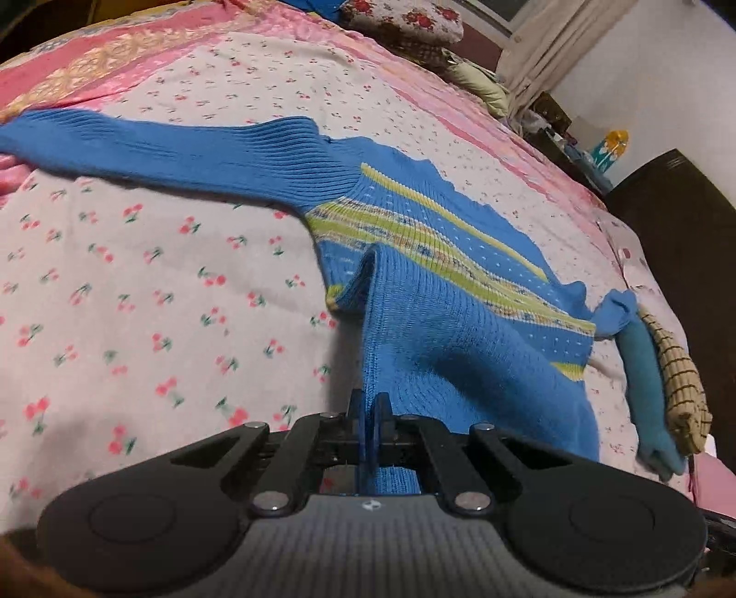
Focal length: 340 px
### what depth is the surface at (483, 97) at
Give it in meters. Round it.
1.42m.

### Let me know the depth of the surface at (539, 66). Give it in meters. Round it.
1.54m.

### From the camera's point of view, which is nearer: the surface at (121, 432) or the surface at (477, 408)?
The surface at (121, 432).

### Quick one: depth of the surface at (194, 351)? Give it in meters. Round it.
0.17m.

